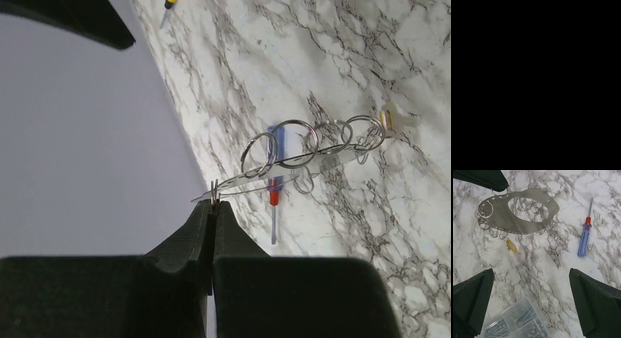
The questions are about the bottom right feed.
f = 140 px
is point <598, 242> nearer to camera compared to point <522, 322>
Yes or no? no
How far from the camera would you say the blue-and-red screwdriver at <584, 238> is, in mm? 368 millimeters
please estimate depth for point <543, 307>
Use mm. 324 millimeters
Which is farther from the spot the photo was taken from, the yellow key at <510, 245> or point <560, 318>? the yellow key at <510, 245>
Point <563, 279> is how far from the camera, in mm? 346 millimeters
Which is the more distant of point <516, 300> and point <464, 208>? point <464, 208>
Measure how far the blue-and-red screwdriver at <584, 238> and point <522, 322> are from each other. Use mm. 259 millimeters
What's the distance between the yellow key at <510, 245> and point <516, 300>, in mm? 154 millimeters
